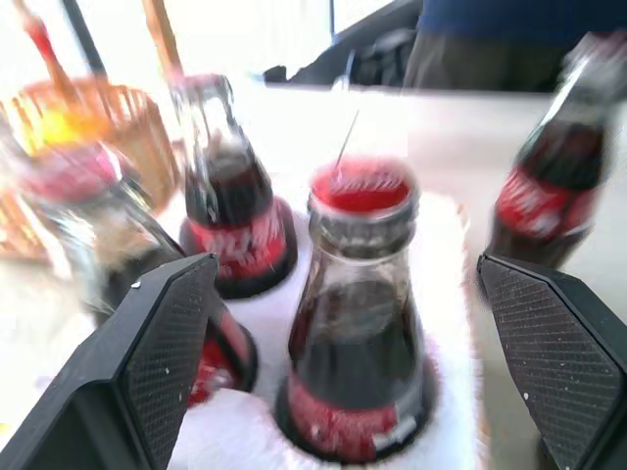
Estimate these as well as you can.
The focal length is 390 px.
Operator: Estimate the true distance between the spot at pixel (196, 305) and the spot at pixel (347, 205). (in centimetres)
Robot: The distance is about 4.4 centimetres.
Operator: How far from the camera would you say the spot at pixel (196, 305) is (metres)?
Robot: I'd say 0.089 metres.
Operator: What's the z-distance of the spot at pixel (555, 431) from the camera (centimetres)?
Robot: The depth is 7.2 centimetres.
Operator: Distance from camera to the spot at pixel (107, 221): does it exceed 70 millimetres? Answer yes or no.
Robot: yes
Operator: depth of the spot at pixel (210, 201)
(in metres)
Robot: The depth is 0.198 metres.
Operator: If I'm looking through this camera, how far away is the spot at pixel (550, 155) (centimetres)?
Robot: The camera is 21.2 centimetres from the spot at pixel (550, 155).
